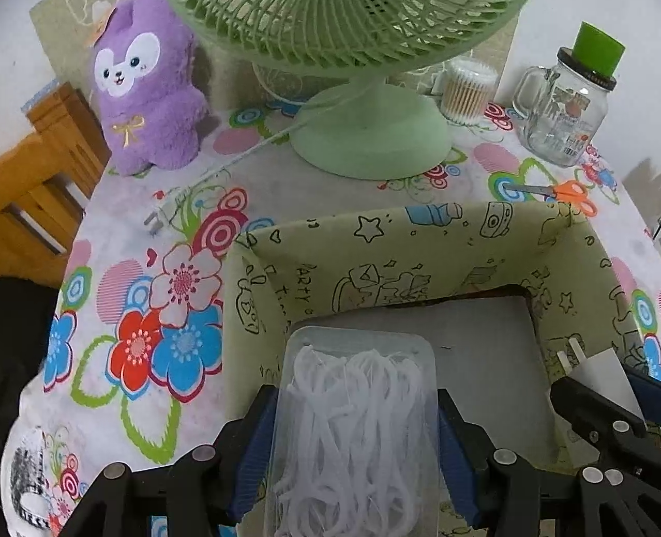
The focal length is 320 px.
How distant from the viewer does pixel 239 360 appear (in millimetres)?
116

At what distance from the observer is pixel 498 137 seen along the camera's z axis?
32.4 cm

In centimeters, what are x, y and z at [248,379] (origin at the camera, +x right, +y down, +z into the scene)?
(-3.3, 4.2, 11.6)

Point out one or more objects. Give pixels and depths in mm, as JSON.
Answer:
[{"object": "bin", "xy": [265, 306], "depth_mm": 151}, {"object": "floss box", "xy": [353, 446], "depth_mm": 99}]

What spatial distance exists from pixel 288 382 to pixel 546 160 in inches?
14.93

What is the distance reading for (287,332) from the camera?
7.30 inches

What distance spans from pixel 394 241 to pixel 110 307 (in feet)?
0.825

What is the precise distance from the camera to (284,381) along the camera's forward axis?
12.0cm

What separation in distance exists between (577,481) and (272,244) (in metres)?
0.145

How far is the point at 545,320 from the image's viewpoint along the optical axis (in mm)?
175

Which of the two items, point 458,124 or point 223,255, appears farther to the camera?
point 458,124

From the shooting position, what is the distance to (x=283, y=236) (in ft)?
0.460

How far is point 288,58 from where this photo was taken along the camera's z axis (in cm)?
17.9

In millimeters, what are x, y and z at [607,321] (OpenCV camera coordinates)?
(146, 22, 119)

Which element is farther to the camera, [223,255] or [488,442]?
[223,255]

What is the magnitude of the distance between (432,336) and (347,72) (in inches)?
7.54

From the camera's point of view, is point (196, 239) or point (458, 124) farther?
point (458, 124)

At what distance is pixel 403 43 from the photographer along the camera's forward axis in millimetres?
150
